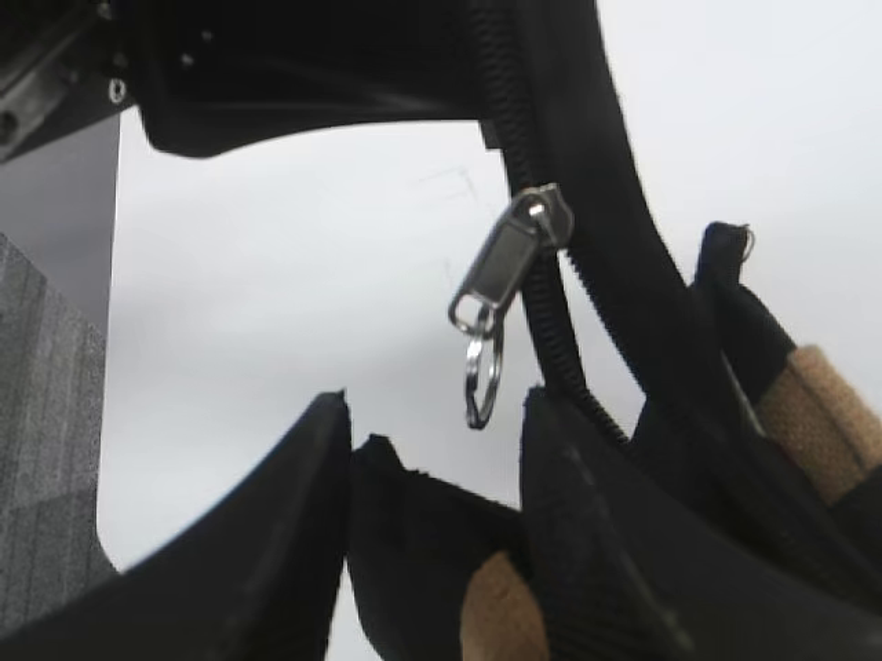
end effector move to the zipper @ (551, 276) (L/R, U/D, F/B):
right 2.0 cm, then up 2.9 cm, then forward 0.8 cm
